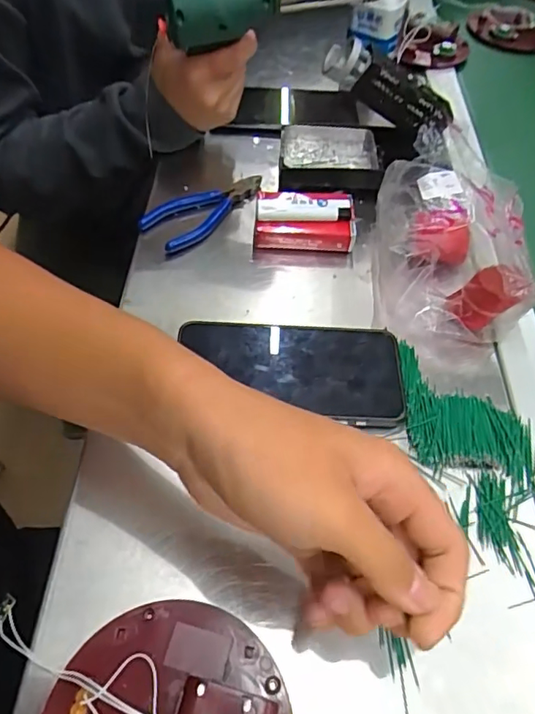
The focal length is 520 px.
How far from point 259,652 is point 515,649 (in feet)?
0.47

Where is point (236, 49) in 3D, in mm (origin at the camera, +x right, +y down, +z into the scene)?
(-26, -259, 435)

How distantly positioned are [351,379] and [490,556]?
141 mm

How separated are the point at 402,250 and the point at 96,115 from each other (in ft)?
1.11

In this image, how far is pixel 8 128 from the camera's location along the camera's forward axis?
0.52 m

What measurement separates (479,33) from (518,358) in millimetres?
542

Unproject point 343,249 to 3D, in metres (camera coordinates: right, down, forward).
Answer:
(0.067, -0.094, 0.452)

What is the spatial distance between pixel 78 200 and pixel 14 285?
38.0 cm

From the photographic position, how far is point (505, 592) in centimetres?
30.5

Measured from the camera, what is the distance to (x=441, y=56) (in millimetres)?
640

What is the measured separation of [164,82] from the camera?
18.95 inches

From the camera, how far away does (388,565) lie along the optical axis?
0.21m

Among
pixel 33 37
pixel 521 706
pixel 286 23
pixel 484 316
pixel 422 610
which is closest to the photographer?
pixel 422 610

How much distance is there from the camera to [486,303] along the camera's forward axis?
383 millimetres

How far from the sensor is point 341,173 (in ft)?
1.58

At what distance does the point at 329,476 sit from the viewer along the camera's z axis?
0.20 m

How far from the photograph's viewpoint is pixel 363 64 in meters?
0.43

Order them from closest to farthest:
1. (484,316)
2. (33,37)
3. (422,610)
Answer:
1. (422,610)
2. (484,316)
3. (33,37)

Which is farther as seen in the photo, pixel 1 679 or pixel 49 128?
pixel 49 128

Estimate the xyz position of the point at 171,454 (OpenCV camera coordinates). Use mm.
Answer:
(-43, 44, 234)

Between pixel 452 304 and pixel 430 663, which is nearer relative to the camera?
pixel 430 663

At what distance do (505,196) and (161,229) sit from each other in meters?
0.30
